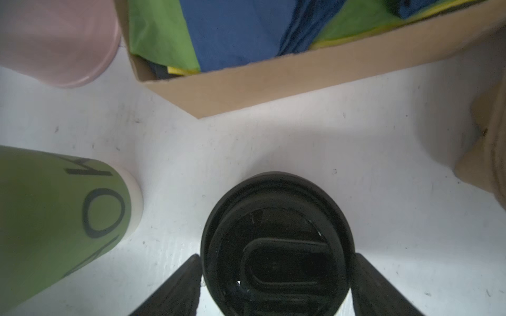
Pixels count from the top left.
The green cup at (71, 201) stays put; if you carried the brown cardboard napkin box at (209, 93) there, would you move it right or left across the image?
Answer: left
When the brown cardboard napkin box at (209, 93) is moved to the green cup at (71, 201), is the motion up or down in the image?
Answer: down
Quick check: if the gripper pushes 3 inches straight ahead, do the fingertips stop short of the brown cardboard napkin box at (209, 93)? True or false?
Answer: false
